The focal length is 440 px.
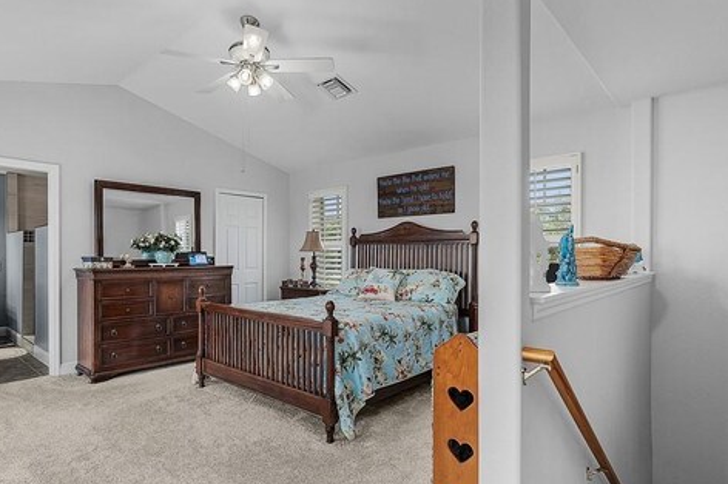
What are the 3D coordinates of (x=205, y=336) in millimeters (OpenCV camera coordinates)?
(-1493, 893, 3990)

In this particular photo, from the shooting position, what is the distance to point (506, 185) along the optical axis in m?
1.32

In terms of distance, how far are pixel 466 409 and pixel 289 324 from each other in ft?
5.76

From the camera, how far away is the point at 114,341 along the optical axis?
4.11m

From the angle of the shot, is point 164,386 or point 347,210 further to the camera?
point 347,210

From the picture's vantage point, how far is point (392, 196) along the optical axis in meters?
5.48

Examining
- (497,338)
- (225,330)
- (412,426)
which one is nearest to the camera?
(497,338)

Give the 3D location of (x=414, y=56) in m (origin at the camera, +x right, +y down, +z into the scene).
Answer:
(0.37, -1.45, 3.61)

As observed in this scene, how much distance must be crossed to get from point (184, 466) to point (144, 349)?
2.27m

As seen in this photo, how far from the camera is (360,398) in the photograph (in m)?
3.07

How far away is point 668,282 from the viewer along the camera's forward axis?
3418mm

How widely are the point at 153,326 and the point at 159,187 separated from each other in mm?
1653

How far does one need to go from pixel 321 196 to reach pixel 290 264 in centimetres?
116

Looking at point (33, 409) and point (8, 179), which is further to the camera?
point (8, 179)

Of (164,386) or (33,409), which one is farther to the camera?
(164,386)

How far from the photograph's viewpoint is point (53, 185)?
4186mm

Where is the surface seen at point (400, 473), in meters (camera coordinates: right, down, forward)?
(0.20, 1.32, 2.51)

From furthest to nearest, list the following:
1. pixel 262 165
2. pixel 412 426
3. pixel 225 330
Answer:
1. pixel 262 165
2. pixel 225 330
3. pixel 412 426

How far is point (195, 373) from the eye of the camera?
4184 mm

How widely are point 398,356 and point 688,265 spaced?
211 centimetres

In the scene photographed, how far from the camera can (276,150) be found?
5908 mm

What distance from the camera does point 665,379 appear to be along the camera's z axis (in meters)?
3.38

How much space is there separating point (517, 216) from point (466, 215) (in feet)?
12.1
